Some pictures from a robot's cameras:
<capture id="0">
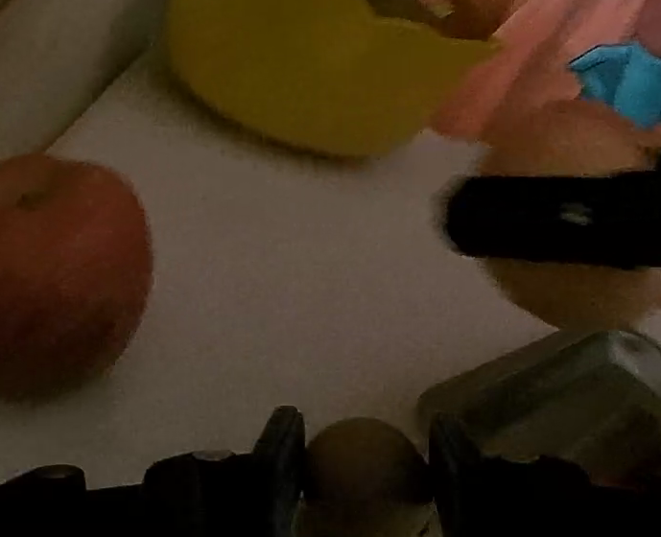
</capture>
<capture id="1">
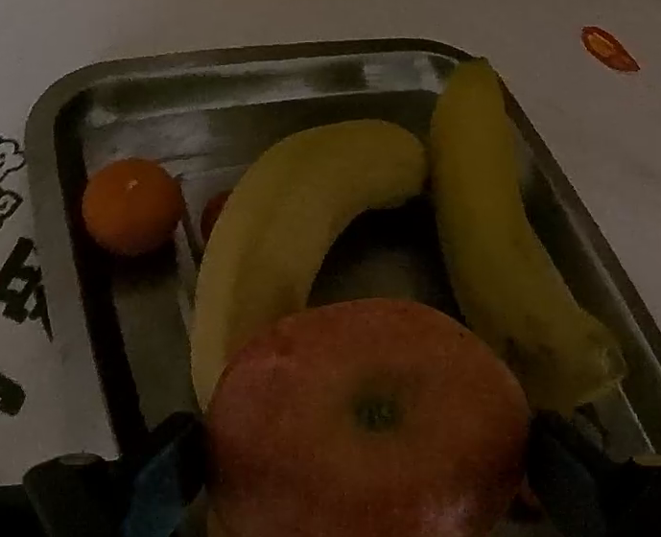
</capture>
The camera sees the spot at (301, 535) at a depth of 0.128 m.
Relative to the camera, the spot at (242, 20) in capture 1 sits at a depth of 0.323 m.
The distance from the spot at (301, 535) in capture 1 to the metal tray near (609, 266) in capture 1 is 0.187 m.
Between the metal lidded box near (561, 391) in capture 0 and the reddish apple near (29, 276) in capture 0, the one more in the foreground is the reddish apple.
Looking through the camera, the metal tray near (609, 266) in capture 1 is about 0.267 m away.
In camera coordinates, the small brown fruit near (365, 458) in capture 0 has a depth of 0.134 m.
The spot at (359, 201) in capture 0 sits 0.386 m from the camera.
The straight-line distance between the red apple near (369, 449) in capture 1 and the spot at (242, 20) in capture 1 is 0.250 m.
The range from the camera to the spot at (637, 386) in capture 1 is 0.249 m.
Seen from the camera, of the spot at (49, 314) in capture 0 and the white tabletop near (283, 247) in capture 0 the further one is the white tabletop near (283, 247) in capture 0.
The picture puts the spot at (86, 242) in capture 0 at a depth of 0.169 m.
